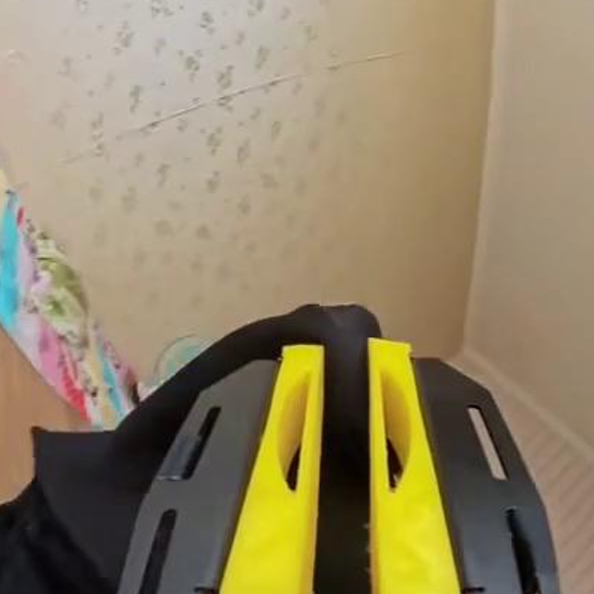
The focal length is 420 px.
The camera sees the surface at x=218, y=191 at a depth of 1.52 m.
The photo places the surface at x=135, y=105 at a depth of 1.22 m.
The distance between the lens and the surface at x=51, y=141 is 1.15 m.
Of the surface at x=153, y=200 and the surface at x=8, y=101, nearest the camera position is the surface at x=8, y=101.
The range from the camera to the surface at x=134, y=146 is 1.29 m.
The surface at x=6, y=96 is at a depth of 1.01 m.
